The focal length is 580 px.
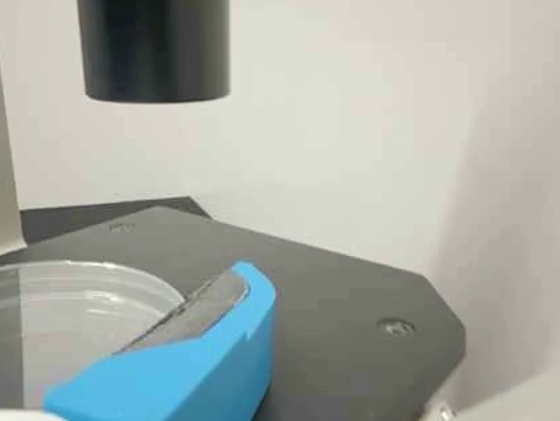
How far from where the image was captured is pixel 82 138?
0.978 m

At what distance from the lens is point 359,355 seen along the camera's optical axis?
0.187 m

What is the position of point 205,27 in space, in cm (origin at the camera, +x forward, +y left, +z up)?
(17.2, 2.2, 5.4)

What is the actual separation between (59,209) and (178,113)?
0.921 ft

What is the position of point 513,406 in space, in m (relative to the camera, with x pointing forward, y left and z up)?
(0.143, -0.055, -0.047)

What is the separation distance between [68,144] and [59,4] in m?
0.222

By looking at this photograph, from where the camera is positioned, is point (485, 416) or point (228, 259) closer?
point (485, 416)

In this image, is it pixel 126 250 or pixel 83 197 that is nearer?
pixel 126 250

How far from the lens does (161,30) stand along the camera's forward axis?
0.166 meters

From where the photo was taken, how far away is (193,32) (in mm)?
169

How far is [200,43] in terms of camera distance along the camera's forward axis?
172mm

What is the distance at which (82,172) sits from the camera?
3.275 ft

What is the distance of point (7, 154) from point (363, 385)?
0.218m

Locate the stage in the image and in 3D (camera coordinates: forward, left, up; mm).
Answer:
[350,318], at (210, -25, -39)

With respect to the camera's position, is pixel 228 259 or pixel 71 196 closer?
pixel 228 259

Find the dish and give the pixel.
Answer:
(14, 323)

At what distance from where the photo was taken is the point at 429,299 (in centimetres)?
22.6

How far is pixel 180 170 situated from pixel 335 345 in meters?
0.786

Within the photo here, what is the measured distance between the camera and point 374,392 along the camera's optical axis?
0.169 metres
